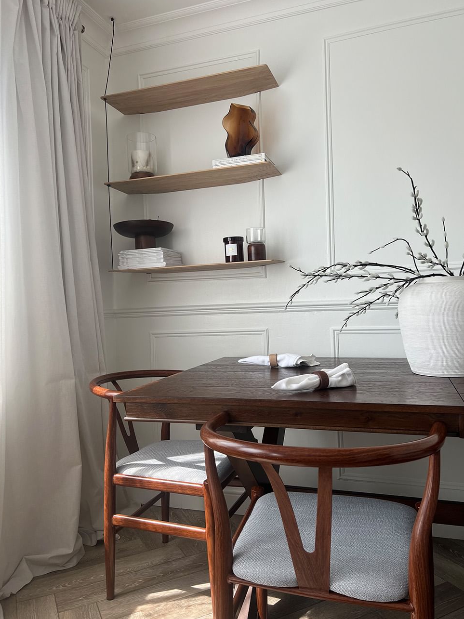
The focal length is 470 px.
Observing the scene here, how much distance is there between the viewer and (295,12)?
238 cm

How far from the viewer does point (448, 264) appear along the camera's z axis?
2.13m

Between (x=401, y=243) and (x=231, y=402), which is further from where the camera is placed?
(x=401, y=243)

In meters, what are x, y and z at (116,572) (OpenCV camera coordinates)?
(-0.49, 1.12, 2.00)

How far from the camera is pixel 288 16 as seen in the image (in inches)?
94.4

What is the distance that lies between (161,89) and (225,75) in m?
0.35

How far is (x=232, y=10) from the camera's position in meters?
2.49

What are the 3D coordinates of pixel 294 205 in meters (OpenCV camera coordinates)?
(0.32, -0.53, 2.40)

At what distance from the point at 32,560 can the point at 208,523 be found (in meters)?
1.22

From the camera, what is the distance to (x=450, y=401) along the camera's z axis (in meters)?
1.23

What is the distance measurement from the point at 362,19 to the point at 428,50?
0.36 metres

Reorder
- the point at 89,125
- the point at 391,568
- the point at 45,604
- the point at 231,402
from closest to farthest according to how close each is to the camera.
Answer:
the point at 391,568 < the point at 231,402 < the point at 45,604 < the point at 89,125

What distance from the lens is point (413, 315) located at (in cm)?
160

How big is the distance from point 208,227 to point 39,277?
942mm

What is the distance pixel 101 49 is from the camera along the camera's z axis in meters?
2.71

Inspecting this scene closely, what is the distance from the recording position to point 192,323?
8.53ft

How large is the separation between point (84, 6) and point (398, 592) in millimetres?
2874

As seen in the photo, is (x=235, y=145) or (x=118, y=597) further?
(x=235, y=145)

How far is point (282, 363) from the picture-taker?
186 centimetres

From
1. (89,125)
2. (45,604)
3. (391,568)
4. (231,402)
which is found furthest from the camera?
(89,125)

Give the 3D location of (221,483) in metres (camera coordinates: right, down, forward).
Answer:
(-0.04, 0.64, 1.74)

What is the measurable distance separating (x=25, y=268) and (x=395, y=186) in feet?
5.66

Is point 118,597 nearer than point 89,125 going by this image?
Yes
